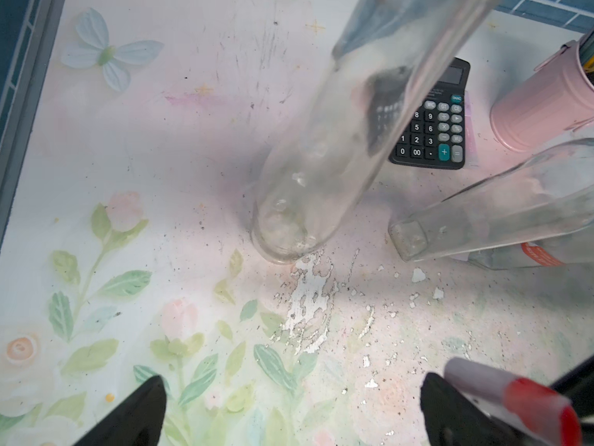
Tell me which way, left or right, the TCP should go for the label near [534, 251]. Looks like right.
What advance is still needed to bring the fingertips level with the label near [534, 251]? 0.173 m or so.
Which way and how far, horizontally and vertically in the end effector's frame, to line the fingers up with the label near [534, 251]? The gripper should go 0.256 m right and 0.054 m down.
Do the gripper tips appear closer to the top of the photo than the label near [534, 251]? No.
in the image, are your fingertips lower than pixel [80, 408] No.
